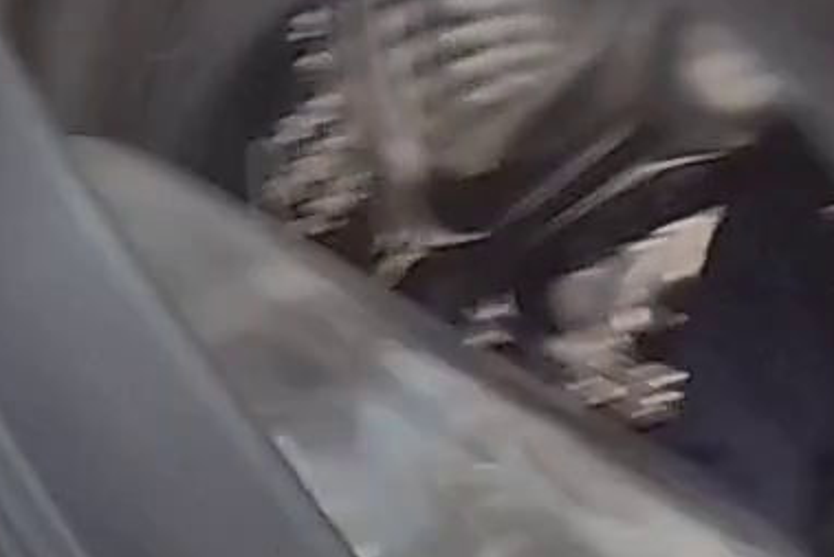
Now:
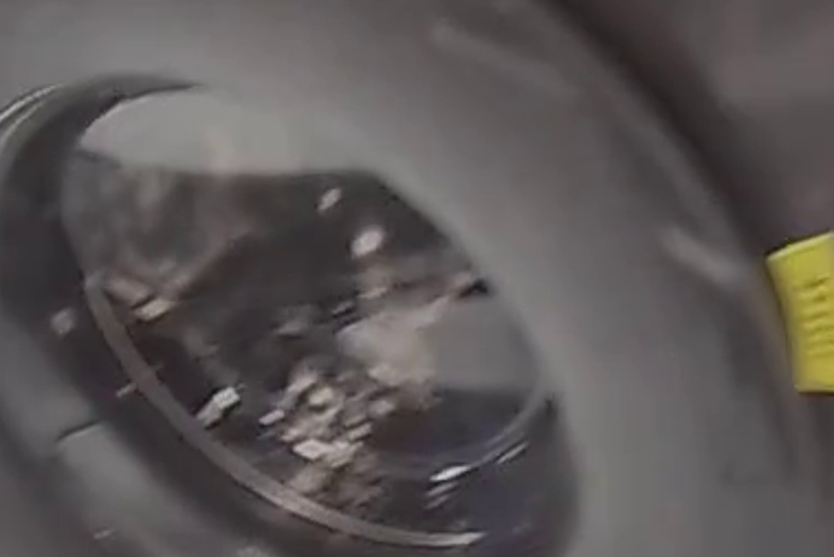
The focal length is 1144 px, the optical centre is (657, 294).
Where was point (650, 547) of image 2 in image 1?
out of view
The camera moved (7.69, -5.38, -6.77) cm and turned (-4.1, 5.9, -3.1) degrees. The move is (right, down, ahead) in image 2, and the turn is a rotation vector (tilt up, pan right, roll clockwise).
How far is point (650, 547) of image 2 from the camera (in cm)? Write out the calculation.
Same point in image 1: out of view, so can't triangulate
Estimated depth ~ 43.5 cm
